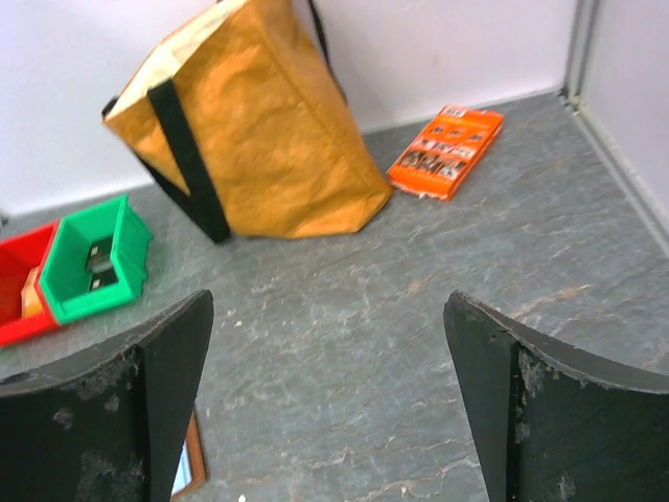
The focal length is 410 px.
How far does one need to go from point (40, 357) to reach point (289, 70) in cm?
53.6

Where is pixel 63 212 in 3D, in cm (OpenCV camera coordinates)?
(-55.9, -8.2, 84.2)

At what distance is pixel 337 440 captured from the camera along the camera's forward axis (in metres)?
0.408

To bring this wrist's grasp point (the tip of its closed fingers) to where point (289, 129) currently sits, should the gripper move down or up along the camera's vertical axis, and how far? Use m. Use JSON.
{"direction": "up", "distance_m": 0.169}

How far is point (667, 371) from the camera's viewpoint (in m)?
0.366

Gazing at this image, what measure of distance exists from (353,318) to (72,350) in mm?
413

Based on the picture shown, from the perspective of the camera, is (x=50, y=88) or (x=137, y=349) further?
(x=50, y=88)

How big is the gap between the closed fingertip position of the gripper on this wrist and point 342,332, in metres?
0.342

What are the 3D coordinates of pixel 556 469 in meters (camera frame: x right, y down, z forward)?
(0.043, 0.041, 0.078)

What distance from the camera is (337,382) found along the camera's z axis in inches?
17.54

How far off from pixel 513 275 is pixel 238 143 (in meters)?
0.362

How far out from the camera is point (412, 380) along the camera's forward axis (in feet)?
1.395

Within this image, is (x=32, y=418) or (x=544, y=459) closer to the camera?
(x=32, y=418)

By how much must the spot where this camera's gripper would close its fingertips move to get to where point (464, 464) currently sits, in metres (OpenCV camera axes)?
(0.121, 0.173, 0.215)

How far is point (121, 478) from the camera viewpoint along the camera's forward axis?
0.085 meters

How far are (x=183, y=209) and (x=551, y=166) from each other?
1.689 feet

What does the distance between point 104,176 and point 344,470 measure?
0.744m

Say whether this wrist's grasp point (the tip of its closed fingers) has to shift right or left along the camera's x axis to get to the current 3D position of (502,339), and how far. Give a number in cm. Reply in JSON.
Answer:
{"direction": "right", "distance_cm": 4.4}

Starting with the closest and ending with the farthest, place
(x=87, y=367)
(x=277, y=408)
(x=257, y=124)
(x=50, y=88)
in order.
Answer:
(x=87, y=367) → (x=277, y=408) → (x=257, y=124) → (x=50, y=88)

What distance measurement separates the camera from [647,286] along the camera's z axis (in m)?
0.420

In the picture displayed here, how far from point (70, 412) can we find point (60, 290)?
0.631m

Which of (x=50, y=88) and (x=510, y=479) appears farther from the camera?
(x=50, y=88)

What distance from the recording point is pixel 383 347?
0.457 m

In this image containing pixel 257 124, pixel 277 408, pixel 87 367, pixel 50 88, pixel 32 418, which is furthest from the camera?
pixel 50 88

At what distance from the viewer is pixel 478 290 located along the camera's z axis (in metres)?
0.469

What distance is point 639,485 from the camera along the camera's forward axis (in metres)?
0.061

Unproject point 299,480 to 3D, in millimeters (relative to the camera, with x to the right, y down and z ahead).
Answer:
(-32, 220, 393)
